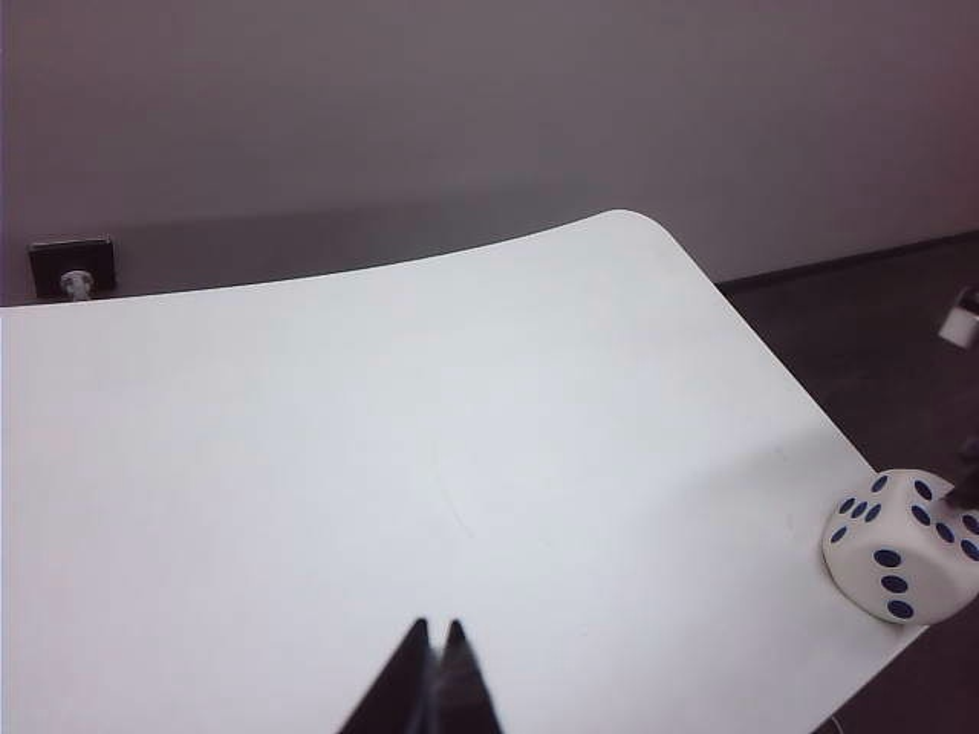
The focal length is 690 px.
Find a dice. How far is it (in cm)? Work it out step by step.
Location: (901, 545)
Opposite edges: (899, 470), (899, 624)
Size in the image = 624 − 470 = 154 px
Actual size ≈ 10.8 cm
Depth = focal length × actual size / size in the image = 690 × 10.8 / 154 = 48.4 cm
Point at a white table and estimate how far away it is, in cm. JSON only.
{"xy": [384, 461], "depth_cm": 46.1}
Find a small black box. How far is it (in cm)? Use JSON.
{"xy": [71, 265], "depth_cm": 85.7}
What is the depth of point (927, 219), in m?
1.921
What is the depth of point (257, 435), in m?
0.442
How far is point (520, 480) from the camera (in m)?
0.488
